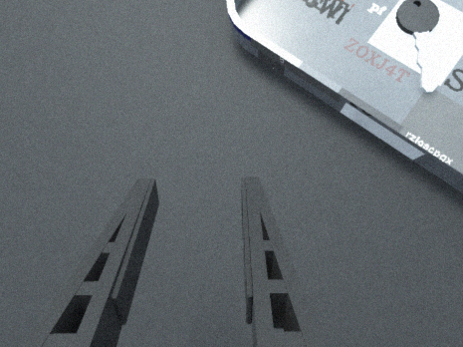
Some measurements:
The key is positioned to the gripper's right.
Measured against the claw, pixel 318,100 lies right.
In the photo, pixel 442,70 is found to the right of the gripper.
